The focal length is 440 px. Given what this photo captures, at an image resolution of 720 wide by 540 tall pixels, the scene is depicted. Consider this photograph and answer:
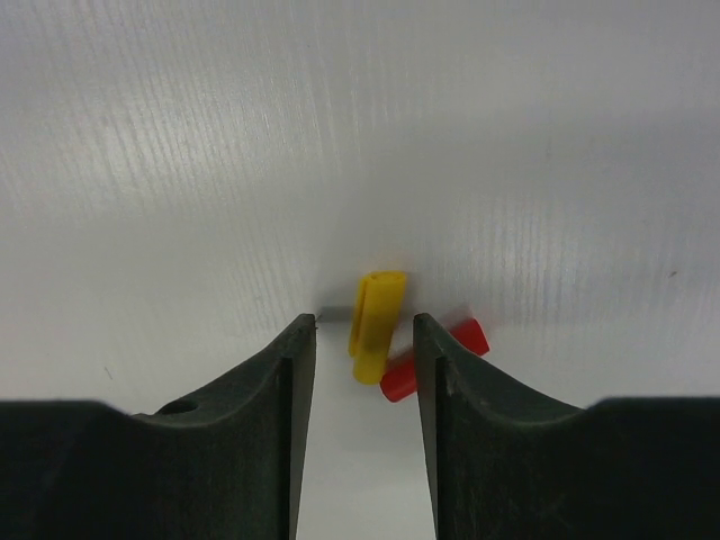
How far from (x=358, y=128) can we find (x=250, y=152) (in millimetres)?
33

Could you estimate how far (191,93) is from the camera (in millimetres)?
125

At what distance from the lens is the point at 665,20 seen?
0.11 m

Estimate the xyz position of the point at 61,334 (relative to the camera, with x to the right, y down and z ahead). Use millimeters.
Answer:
(-113, 22, 160)

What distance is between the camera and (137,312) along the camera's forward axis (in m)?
0.15

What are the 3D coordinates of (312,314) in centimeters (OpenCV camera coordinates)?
(-1.9, 1.3, 15.3)

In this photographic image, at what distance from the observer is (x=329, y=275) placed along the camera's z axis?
0.481ft

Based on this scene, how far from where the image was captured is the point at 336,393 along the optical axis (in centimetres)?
16.6

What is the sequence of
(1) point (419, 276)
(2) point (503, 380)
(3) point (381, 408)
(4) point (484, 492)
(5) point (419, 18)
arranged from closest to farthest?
(4) point (484, 492) → (2) point (503, 380) → (5) point (419, 18) → (1) point (419, 276) → (3) point (381, 408)

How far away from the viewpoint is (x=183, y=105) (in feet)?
0.41

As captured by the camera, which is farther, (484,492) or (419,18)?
(419,18)

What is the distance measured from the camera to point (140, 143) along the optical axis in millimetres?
131

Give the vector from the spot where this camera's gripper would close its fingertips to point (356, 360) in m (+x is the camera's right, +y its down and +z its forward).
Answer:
(-0.003, 0.014, 0.005)

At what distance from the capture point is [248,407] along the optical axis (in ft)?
0.24

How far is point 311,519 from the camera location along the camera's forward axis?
0.20 m

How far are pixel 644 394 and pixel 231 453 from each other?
15.9cm

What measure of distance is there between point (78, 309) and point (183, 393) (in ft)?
0.16

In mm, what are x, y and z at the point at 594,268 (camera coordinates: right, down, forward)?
(73, -2, 142)

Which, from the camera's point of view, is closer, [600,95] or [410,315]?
[600,95]

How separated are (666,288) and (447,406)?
10.4 centimetres

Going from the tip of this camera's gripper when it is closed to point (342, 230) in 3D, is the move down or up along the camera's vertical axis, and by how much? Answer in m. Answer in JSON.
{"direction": "up", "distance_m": 0.030}

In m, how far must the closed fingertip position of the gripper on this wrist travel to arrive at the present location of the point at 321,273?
0.02

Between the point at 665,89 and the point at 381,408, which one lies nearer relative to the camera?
the point at 665,89

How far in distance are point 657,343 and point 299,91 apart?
0.475 ft

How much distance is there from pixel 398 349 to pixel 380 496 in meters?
0.07

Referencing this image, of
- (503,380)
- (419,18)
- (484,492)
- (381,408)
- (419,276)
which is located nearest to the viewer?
(484,492)

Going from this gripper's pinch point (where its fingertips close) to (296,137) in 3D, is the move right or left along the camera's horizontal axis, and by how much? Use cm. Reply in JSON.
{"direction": "left", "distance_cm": 2.0}
